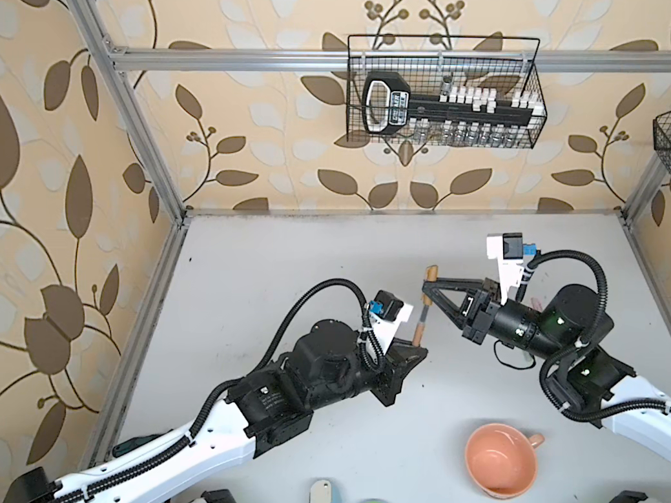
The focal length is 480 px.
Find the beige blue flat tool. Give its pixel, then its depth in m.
(325, 502), 0.765 m
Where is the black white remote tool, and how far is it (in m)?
(389, 106), 0.853 m
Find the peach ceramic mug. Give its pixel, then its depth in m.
(502, 460), 0.833 m
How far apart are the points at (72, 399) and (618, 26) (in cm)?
122.1
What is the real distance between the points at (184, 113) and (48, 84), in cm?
28.5
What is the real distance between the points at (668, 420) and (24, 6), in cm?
106.5
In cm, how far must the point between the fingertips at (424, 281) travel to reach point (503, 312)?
11.5
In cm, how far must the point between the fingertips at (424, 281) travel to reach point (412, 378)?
14.5
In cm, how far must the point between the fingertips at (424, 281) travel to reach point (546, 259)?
16.4
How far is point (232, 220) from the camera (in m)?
1.217
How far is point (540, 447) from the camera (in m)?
0.813
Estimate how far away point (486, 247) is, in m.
0.617
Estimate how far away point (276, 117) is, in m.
1.045
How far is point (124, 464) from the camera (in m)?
0.457
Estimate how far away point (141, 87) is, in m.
0.998
